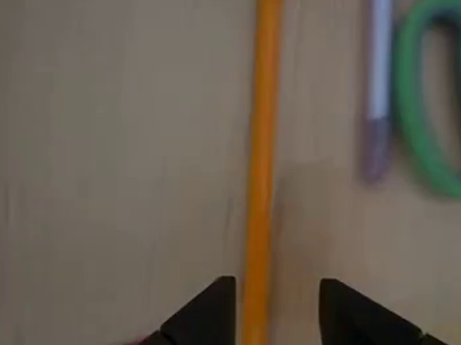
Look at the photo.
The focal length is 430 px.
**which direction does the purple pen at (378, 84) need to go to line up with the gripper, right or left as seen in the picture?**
Left

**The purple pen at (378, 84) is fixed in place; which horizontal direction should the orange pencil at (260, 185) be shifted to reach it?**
Right

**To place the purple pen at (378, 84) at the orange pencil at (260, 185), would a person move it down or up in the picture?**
Down

